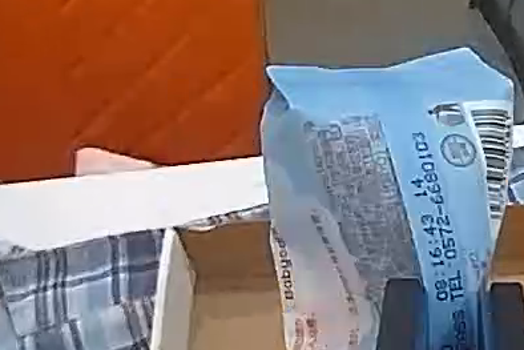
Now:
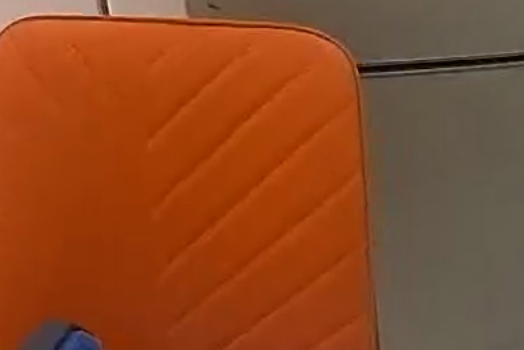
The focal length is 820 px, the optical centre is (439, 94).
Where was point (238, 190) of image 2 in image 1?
out of view
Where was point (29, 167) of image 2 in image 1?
out of view
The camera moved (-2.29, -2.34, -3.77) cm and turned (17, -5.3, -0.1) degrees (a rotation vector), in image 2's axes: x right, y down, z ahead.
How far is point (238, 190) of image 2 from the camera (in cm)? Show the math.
Match in image 1: out of view, so can't triangulate
Depth: about 62.6 cm
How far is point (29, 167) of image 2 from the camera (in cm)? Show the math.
Match in image 1: out of view, so can't triangulate
Depth: about 63.1 cm
